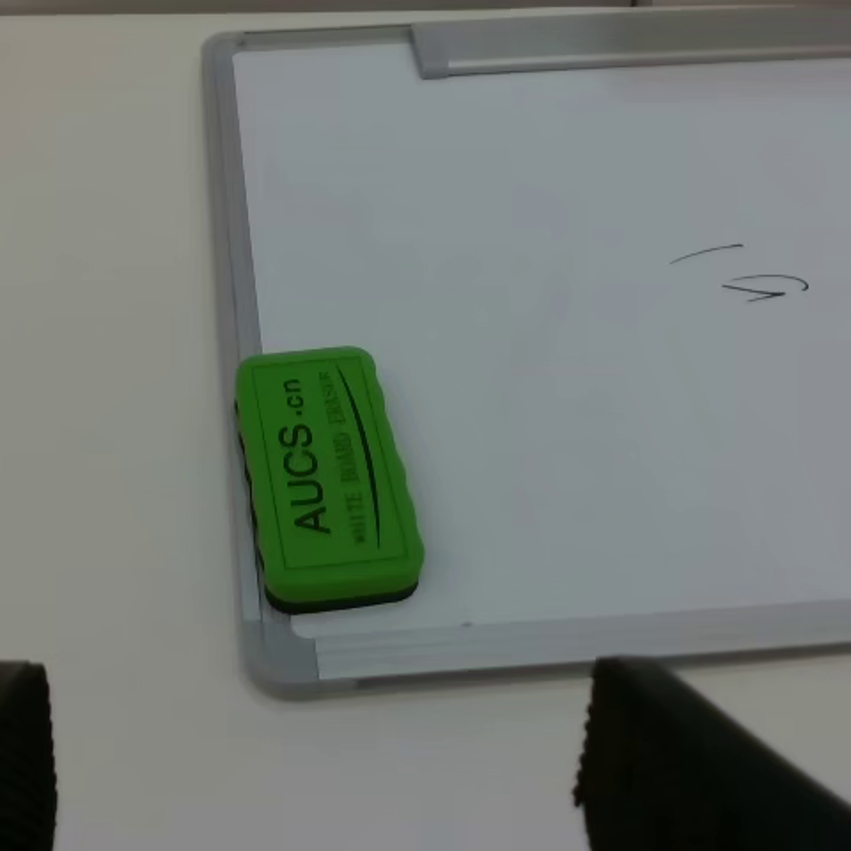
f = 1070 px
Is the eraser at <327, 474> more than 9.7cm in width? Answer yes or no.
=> no
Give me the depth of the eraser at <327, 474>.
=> About 0.397m from the camera.
